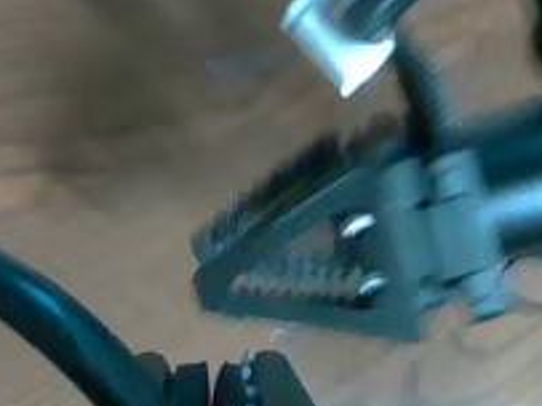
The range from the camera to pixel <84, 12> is 46.6 centimetres.
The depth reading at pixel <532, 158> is 31.8 centimetres.
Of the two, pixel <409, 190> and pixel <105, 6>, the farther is pixel <105, 6>.
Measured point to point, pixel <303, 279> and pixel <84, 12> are 23.3 centimetres apart.
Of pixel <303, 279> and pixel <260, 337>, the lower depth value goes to pixel <303, 279>.
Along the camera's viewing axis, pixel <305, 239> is 31.2 centimetres out.
